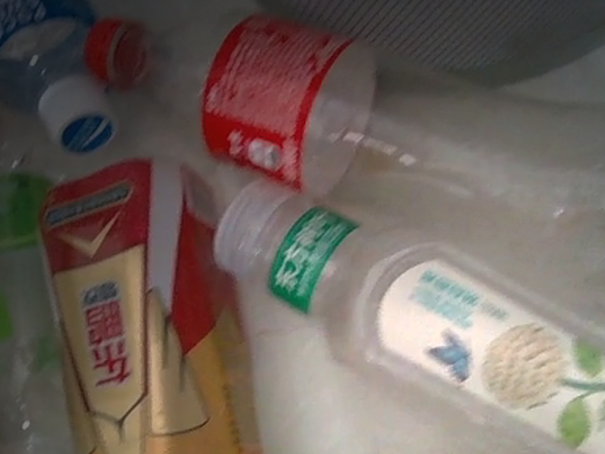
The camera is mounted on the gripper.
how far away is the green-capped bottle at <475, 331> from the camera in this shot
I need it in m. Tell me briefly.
0.183 m, roughly.
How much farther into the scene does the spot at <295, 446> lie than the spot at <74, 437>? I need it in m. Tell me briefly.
The spot at <295, 446> is 0.037 m farther back.
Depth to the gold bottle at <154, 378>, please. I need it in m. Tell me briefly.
Its depth is about 0.198 m.
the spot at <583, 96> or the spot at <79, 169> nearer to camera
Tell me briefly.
The spot at <583, 96>, it seems.
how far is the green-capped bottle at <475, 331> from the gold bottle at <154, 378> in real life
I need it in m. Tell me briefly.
0.103 m
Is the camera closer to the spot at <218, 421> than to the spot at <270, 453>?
Yep.
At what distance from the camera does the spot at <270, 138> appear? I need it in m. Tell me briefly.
It's about 0.229 m away.
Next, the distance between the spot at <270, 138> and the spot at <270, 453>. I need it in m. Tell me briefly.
Just about 0.125 m.
